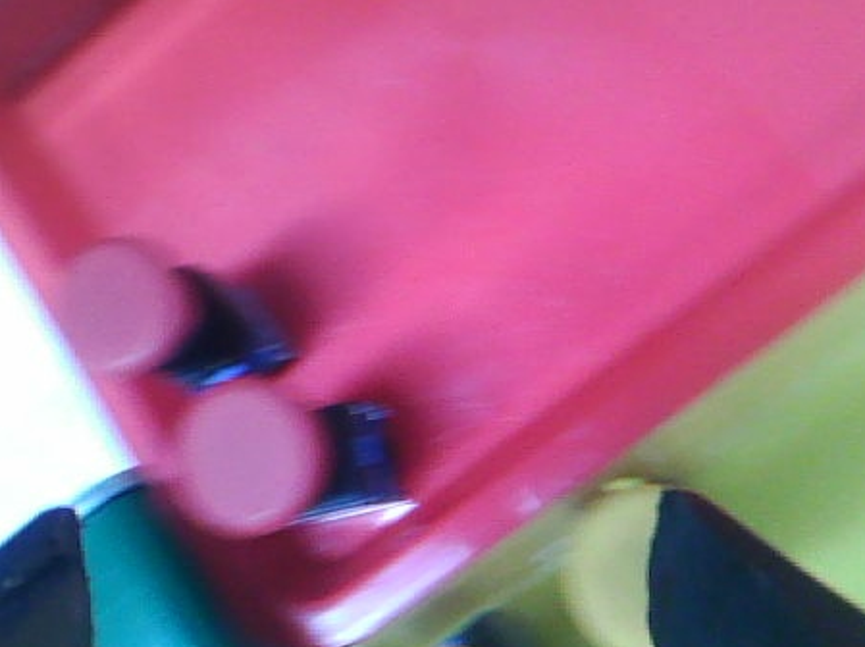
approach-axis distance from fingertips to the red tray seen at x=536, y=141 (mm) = 199
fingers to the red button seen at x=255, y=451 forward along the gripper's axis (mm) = 100
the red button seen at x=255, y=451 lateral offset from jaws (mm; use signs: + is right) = -29
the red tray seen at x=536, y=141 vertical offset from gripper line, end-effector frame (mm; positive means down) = -17
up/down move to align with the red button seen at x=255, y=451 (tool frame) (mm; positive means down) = 38
